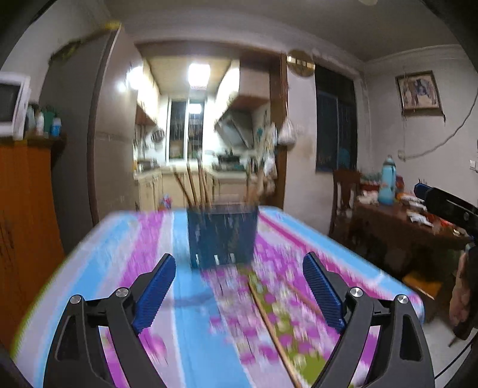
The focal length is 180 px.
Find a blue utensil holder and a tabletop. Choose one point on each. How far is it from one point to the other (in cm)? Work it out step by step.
Blue utensil holder: pixel (223, 236), depth ≈ 35.4 cm
Tabletop: pixel (98, 253), depth ≈ 36.9 cm
Difference in the image plane ≈ 34.4 cm
Depth difference = 36.9 - 35.4 = 1.5 cm
Distance = sqrt(difference in the image plane^2 + depth difference^2) = sqrt(34.4^2 + 1.5^2) = 34.4 cm
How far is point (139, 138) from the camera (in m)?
2.969
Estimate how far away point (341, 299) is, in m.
0.065
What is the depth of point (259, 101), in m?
1.826
